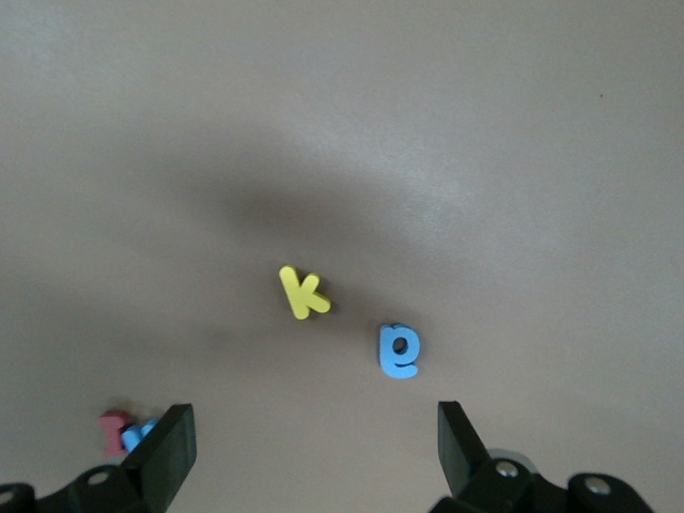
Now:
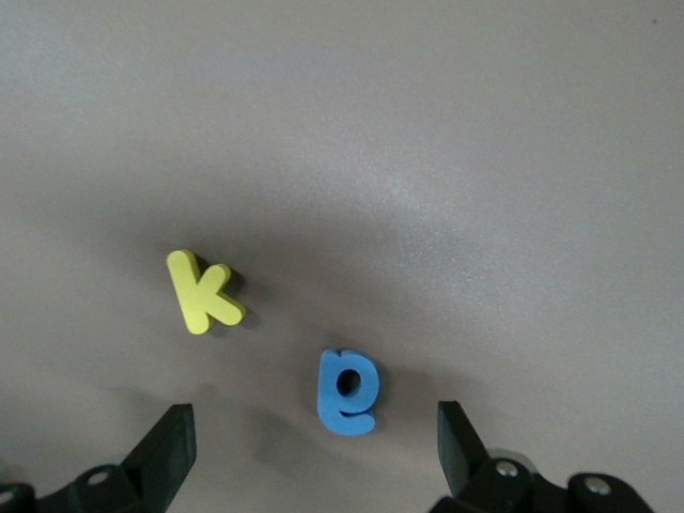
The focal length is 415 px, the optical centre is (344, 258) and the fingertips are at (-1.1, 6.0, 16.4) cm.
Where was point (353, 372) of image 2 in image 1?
[403, 339]
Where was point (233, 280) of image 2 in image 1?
[322, 283]
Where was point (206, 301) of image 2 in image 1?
[306, 298]
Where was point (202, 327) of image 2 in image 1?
[304, 314]
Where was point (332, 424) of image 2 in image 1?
[390, 372]
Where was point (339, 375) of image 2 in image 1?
[393, 341]
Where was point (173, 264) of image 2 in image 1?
[284, 275]
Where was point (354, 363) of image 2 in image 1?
[403, 333]
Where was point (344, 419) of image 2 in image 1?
[398, 368]
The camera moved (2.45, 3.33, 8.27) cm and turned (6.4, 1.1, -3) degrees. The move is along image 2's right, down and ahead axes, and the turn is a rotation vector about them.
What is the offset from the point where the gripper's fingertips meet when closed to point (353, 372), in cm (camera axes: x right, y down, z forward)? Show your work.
Same point in image 1: (403, 339)
Lens distortion: small
Without the rotation = (403, 339) rotated by (-6.4, -1.1, 3) degrees = (391, 391)
Parallax in x = 391 − 353 = 38 px
Pixels from centre = 391 − 344 = 47 px
Depth = (focal length × move right − pixels from centre × move ahead) / parallax = (415 × 2.45 − 47 × 8.27) / 38 = (1016.75 − 388.69) / 38 = 628.06 / 38 = 16.5 cm
Right of the camera = (x − centre x) × depth / focal length = (353 − 344) × 16.5 / 415 = 0.4 cm
Down from the camera = (y − centre y) × depth / focal length = (372 − 258) × 16.5 / 415 = 4.5 cm
From the fingertips = (right, down, depth) − fingertips = (0.4, 4.5, 16.5) − (-1.1, 6.0, 16.4) = (1.5, -1.5, 0.1) cm
Is that point where the fingertips would close? maybe
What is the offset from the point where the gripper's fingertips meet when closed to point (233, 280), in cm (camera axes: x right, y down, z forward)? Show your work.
Same point in image 1: (322, 283)
Lens distortion: small
Without the rotation = (322, 283) rotated by (-6.4, -1.1, 3) degrees = (311, 329)
Parallax in x = 311 − 233 = 78 px
Pixels from centre = 311 − 344 = -33 px
Depth = (focal length × move right − pixels from centre × move ahead) / parallax = (415 × 2.45 − (-33) × 8.27) / 78 = (1016.75 − (-272.91)) / 78 = 1289.66 / 78 = 16.5 cm
Right of the camera = (x − centre x) × depth / focal length = (233 − 344) × 16.5 / 415 = -4.4 cm
Down from the camera = (y − centre y) × depth / focal length = (280 − 258) × 16.5 / 415 = 0.9 cm
From the fingertips = (right, down, depth) − fingertips = (-4.4, 0.9, 16.5) − (-1.1, 6.0, 16.4) = (-3.3, -5.1, 0.1) cm
Is that point where the fingertips would close? no
